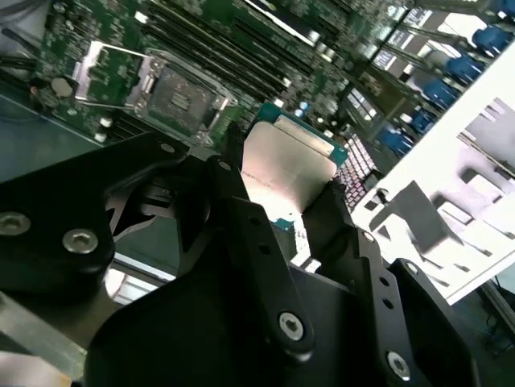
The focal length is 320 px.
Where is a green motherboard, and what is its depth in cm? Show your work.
Pixel: (183, 68)
Edges: (35, 74), (347, 74)
Size in pixels = 347 - 35 = 312 px
Actual size ~ 32.2 cm
Distance from the camera = focal length * actual size / size in pixels = 320 * 32.2 / 312 = 33.0 cm
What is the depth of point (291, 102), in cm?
33.8
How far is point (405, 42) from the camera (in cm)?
30.8
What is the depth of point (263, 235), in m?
0.083
